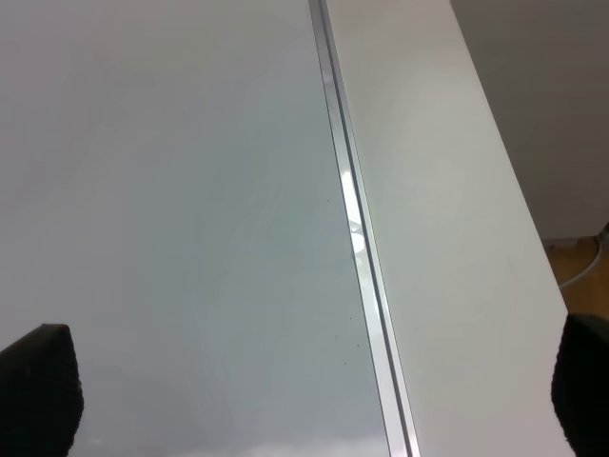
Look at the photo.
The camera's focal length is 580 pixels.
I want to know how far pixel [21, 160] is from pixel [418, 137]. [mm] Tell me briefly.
Pixel [21, 160] and pixel [418, 137] are 321 millimetres apart.
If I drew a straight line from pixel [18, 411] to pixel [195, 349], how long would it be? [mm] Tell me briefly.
Pixel [18, 411] and pixel [195, 349] are 278 millimetres apart.
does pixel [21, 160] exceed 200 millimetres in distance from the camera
yes
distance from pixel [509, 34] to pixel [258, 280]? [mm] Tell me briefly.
Pixel [258, 280] lies at a distance from pixel [509, 34] of about 687 millimetres.
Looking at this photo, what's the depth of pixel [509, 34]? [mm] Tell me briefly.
Looking through the camera, pixel [509, 34] is about 896 millimetres away.
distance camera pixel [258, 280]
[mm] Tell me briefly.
Pixel [258, 280] appears at a camera distance of 403 millimetres.
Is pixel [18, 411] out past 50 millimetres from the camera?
yes
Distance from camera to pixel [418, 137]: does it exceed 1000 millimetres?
no
